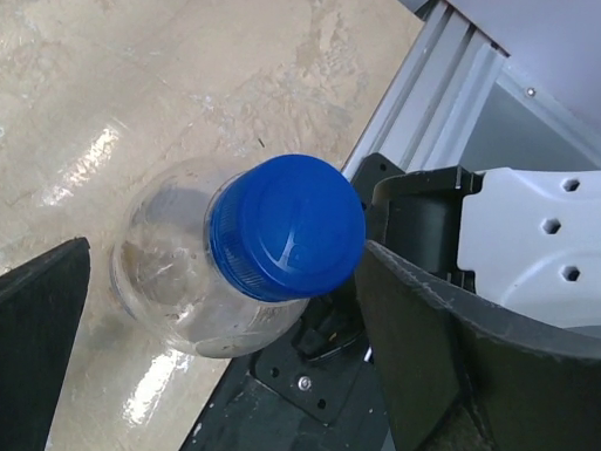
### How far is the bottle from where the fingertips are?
5.5 cm

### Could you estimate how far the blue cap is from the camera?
9.0 cm

